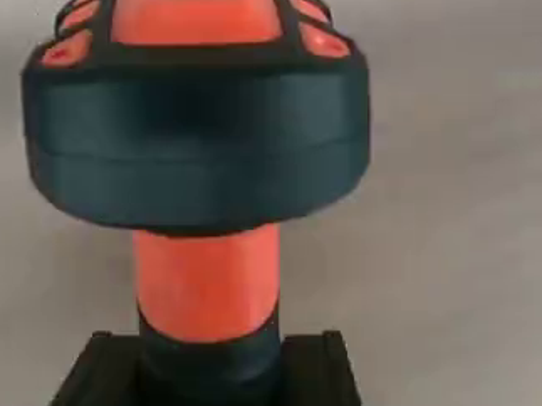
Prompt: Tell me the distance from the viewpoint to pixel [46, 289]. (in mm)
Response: Roughly 271 mm.

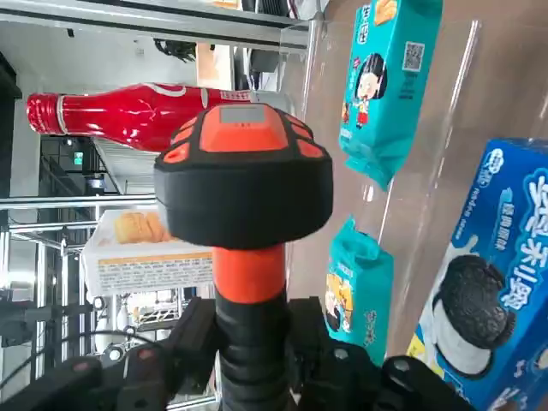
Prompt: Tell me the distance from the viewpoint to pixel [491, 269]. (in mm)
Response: Roughly 176 mm.

